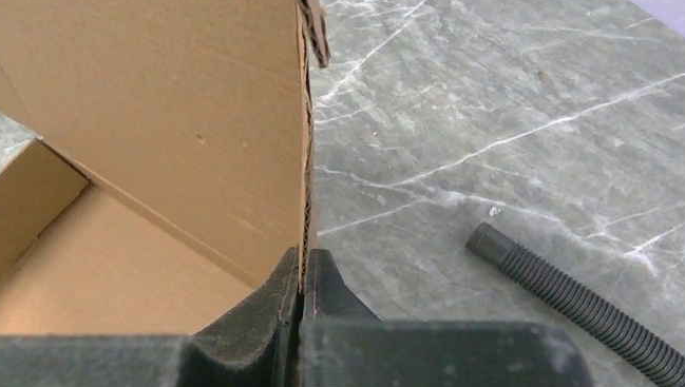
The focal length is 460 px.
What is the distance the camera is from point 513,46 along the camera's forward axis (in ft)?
1.393

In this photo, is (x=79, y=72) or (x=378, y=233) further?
(x=378, y=233)

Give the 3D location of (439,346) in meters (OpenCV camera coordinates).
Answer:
(0.007, 0.011, 0.033)

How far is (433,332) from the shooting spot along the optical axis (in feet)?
0.111

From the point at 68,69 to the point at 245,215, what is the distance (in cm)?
11.1

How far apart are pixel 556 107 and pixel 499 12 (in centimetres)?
11.6

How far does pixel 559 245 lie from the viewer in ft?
1.119

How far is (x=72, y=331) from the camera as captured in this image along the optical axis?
31.9 centimetres

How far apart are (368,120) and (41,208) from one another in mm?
270

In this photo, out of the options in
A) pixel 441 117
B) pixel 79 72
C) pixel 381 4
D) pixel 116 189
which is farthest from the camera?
pixel 381 4

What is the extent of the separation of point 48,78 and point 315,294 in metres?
0.222

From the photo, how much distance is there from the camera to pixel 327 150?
38.4cm

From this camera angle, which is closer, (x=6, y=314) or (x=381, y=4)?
(x=6, y=314)

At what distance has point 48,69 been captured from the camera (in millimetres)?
231

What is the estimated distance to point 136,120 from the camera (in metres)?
0.216

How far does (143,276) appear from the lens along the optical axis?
1.094ft

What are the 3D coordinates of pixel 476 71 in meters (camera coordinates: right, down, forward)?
(0.119, -0.109, 0.414)

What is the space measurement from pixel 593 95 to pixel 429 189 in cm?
17.1

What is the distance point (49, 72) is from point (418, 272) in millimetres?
261

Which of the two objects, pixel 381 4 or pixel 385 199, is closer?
pixel 385 199

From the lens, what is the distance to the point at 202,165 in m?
0.213

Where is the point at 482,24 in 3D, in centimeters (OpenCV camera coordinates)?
(13.2, -15.9, 43.8)

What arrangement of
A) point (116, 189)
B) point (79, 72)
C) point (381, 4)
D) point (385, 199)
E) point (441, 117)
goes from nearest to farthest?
point (79, 72) → point (116, 189) → point (385, 199) → point (441, 117) → point (381, 4)
